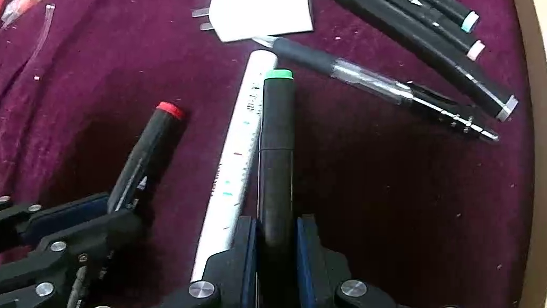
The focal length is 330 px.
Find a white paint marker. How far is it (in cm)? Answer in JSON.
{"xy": [239, 151], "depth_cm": 15.5}
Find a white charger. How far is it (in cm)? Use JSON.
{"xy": [263, 0], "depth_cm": 17.0}
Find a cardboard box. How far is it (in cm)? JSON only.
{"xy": [543, 86], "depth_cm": 11.5}
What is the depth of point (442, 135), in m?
0.146
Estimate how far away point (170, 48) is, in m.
0.210
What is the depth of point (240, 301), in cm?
7.6
